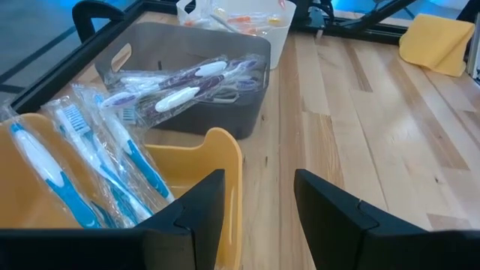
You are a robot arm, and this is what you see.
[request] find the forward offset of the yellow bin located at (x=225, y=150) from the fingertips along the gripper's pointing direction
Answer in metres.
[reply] It's 0.101 metres.
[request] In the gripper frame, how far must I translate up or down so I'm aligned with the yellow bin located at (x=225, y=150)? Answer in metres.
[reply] You'd move 0.028 metres down.
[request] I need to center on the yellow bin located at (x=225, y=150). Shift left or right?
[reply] Should be left.
